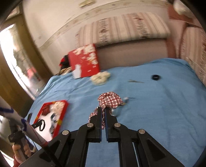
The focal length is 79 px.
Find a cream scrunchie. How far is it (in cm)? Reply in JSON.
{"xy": [100, 78], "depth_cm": 47.9}
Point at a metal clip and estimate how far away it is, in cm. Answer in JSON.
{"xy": [135, 81], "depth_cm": 38.8}
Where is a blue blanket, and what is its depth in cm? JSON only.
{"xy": [160, 115], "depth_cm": 21.0}
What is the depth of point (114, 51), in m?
0.534
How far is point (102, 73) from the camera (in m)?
0.489
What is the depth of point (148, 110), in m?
0.250
